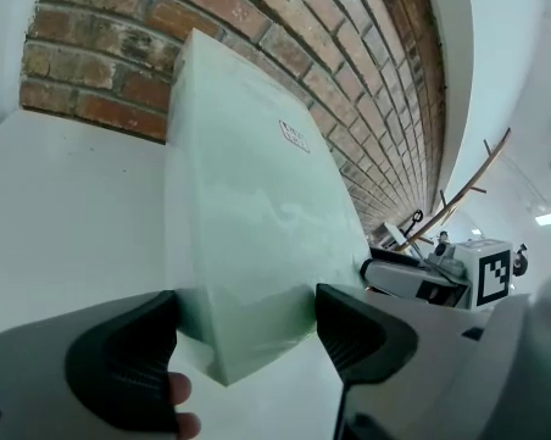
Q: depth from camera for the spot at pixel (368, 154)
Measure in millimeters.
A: about 648 millimeters
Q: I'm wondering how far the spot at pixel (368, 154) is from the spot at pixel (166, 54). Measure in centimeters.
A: about 69.0 centimeters
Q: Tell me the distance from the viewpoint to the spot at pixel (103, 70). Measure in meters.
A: about 0.142 meters
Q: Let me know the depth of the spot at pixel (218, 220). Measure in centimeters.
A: about 9.0 centimeters
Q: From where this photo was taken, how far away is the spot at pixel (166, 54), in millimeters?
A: about 178 millimeters
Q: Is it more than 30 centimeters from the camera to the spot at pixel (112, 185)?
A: nope
